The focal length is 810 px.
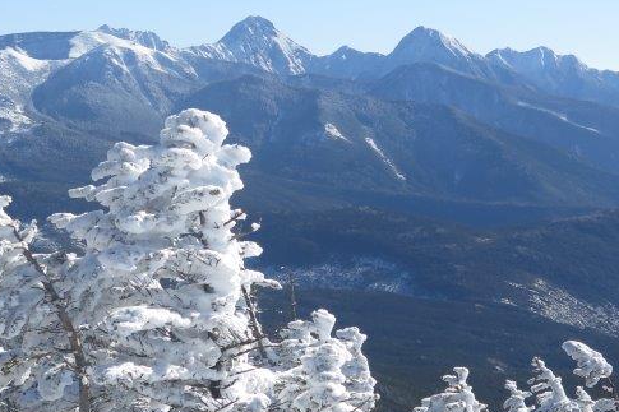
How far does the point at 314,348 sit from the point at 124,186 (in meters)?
4.95

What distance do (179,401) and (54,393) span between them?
2147 millimetres

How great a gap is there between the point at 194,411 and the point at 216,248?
124 inches

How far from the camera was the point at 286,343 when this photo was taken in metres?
17.7

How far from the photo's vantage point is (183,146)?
17.4m

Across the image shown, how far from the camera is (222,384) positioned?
16.4m

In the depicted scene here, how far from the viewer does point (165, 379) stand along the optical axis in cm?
1568

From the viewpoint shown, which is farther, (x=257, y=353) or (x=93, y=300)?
(x=257, y=353)

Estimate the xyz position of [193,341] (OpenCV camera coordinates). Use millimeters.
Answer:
(-2139, 2560, 15948)

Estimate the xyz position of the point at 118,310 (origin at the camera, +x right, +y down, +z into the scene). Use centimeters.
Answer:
(-334, 186, 1521)

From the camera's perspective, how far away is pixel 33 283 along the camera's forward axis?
15776mm

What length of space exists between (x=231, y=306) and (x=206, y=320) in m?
0.66

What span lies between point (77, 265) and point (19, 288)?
3.94 ft

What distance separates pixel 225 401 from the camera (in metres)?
16.4

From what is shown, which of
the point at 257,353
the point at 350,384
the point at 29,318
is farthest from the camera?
the point at 350,384

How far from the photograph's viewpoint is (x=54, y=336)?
16372 mm

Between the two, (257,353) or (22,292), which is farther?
(257,353)

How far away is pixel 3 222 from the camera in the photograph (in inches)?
645

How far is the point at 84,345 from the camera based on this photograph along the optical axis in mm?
16335

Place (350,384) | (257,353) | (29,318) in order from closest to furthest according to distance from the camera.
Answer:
(29,318), (257,353), (350,384)

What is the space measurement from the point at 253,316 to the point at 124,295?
11.5 ft

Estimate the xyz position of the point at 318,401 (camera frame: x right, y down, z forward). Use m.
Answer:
(0.21, 3.77, 15.91)

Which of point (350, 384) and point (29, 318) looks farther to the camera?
point (350, 384)
